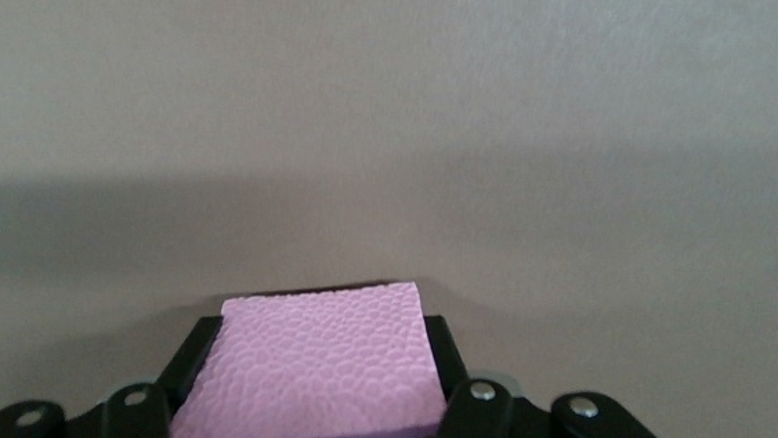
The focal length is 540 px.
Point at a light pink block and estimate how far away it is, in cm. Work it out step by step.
Position in the image: (329, 364)
Edges: (198, 376), (431, 354)
Apparent size = √((431 - 198)² + (376 - 354)²) = 234 px
True size ≈ 5.6 cm
Depth = focal length × true size / apparent size = 540 × 5.6 / 234 = 12.9 cm
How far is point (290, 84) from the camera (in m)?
0.172
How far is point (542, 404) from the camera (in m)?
0.177
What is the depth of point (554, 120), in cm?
17.3
